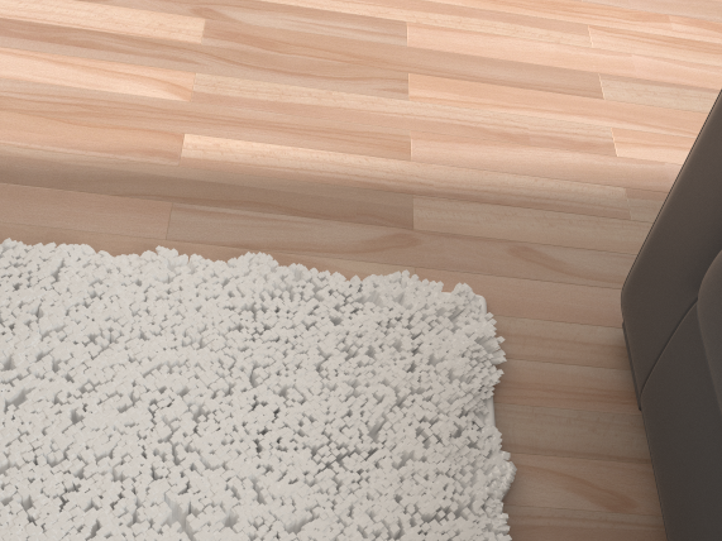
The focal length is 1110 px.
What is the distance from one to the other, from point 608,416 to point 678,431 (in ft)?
0.75

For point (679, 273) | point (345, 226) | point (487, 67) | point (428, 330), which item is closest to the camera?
point (679, 273)

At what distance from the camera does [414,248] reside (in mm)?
1916

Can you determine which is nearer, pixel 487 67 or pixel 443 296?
pixel 443 296

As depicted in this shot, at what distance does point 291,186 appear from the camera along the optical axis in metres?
1.96

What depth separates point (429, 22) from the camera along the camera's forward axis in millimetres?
2342

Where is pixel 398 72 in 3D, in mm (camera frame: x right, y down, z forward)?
(76, -398, 2215)

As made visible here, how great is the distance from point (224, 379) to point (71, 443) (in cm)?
23

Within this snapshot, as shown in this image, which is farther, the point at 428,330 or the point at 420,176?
the point at 420,176

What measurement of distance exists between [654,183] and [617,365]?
47 centimetres

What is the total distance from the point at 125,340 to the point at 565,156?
3.06 ft

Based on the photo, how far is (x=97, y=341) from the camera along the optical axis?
5.43ft

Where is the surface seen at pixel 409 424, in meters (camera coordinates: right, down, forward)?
(0.07, 0.22, 1.65)

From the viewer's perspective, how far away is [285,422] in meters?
1.62

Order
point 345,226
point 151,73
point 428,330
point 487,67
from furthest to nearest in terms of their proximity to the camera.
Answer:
1. point 487,67
2. point 151,73
3. point 345,226
4. point 428,330

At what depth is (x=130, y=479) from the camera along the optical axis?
1524 millimetres

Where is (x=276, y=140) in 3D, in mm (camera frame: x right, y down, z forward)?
(-155, -237, 2031)

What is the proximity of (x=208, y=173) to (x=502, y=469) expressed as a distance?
0.73 metres

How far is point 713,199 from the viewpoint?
148cm

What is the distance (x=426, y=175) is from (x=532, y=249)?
24 cm

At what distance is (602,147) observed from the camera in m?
2.17

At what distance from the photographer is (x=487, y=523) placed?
1.57 metres

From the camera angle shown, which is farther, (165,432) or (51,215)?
(51,215)
